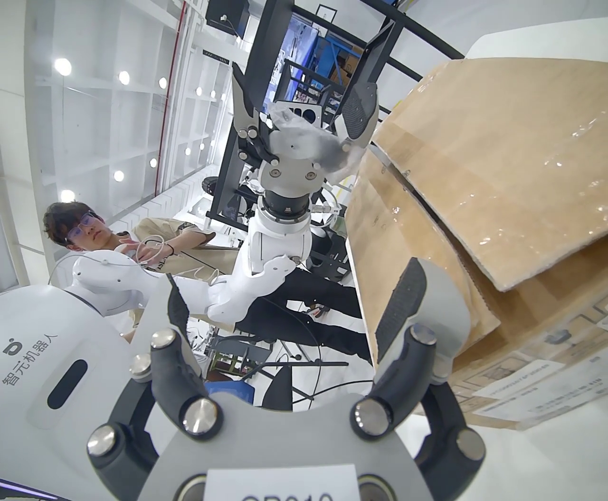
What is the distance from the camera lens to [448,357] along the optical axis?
0.077 m

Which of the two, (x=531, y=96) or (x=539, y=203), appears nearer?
(x=539, y=203)

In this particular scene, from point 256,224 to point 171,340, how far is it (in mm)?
276

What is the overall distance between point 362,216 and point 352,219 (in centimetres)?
3.5

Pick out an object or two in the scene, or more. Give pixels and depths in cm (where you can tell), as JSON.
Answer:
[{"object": "box wall", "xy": [499, 190], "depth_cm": 12.2}, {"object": "paper label", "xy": [538, 388]}]

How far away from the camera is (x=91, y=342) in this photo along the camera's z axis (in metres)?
0.343

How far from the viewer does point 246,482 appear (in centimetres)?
4.6

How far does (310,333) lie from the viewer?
100.0cm

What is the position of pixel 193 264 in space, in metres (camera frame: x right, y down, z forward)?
(-0.437, 0.049, 0.961)

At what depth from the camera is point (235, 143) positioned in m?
0.707

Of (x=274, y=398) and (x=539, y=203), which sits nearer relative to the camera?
(x=539, y=203)

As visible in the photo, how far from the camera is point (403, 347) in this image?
0.071m

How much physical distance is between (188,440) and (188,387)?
13mm

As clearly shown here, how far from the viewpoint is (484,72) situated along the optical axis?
178mm

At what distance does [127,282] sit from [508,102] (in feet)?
2.104

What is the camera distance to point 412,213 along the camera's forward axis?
19.7 cm

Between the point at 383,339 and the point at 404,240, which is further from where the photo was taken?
the point at 404,240

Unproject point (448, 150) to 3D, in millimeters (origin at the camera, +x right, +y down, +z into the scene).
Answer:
(122, -84, 176)
